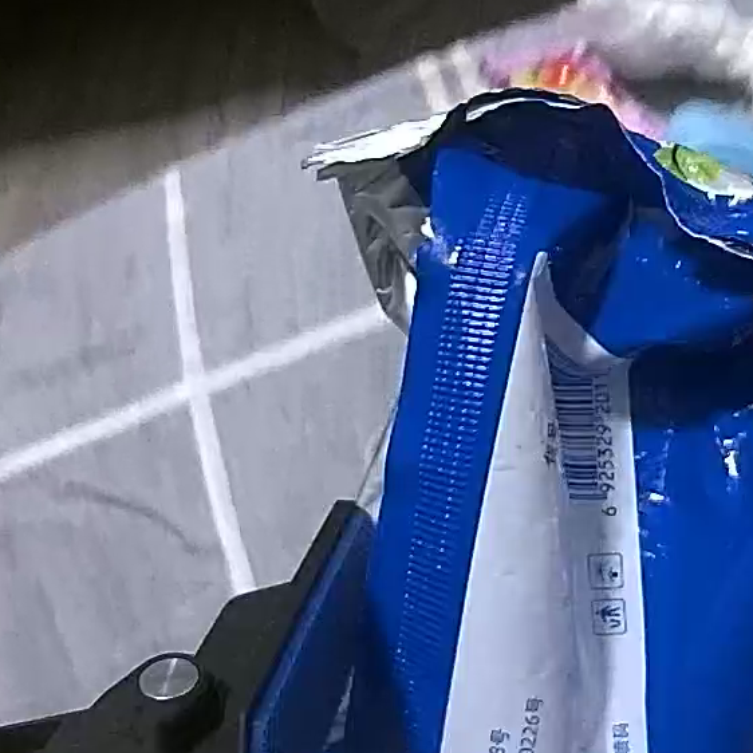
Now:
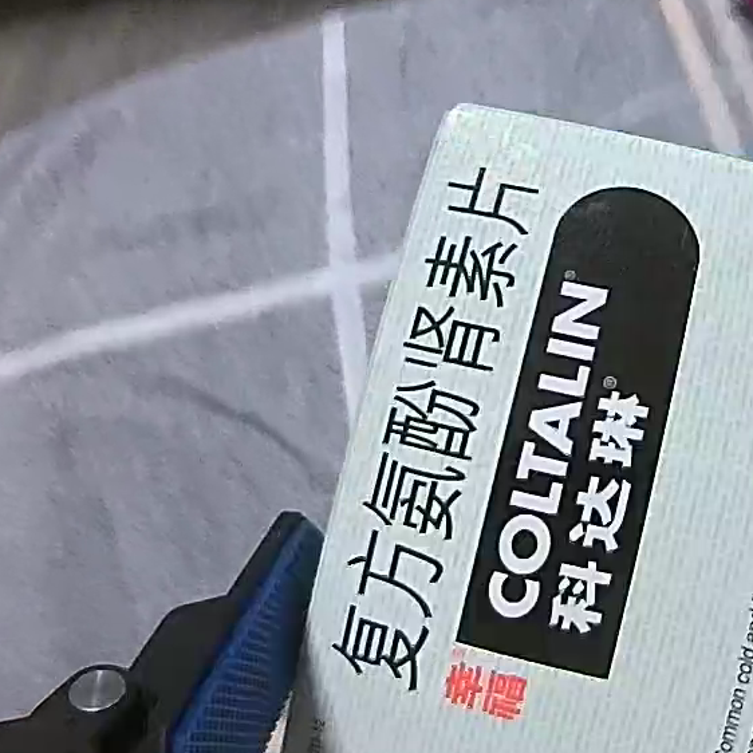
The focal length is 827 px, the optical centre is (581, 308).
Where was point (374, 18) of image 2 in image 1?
[202, 165]
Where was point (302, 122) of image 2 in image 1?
[154, 265]
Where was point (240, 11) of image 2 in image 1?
[128, 146]
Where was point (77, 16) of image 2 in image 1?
out of view
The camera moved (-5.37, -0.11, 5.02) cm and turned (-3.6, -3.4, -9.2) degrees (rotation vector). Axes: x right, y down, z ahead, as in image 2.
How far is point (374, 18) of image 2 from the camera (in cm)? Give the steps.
Match in image 1: (202, 165)
Lens distortion: too large to triangulate
Depth ≈ 26.5 cm
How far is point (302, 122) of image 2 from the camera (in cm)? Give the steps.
Match in image 1: (154, 265)
Lens distortion: too large to triangulate
Depth ≈ 24.6 cm
